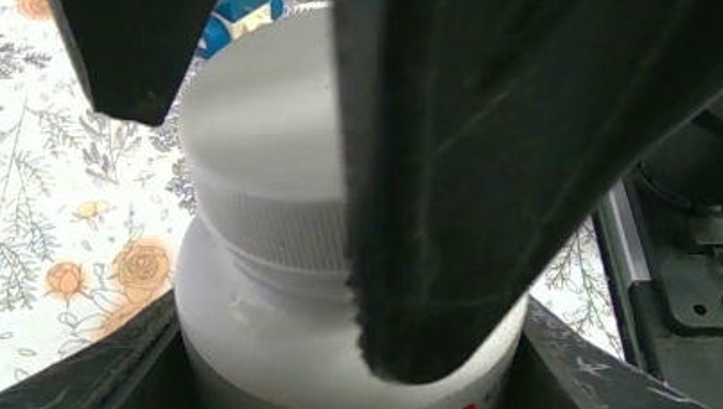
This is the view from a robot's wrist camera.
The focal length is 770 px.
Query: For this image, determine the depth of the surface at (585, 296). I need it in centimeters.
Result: 39.7 centimeters
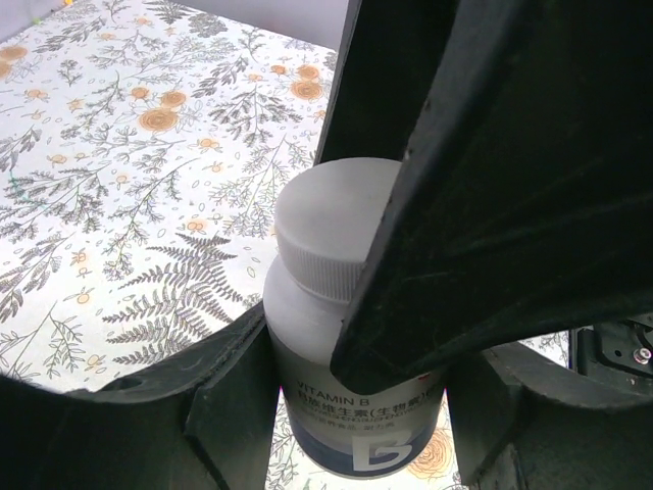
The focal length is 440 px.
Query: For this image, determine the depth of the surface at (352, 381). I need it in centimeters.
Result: 8.5 centimeters
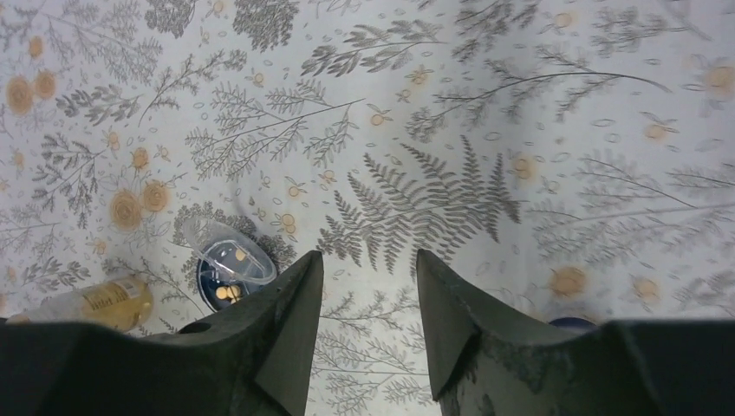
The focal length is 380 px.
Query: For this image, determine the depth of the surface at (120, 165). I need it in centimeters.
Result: 35.7 centimeters
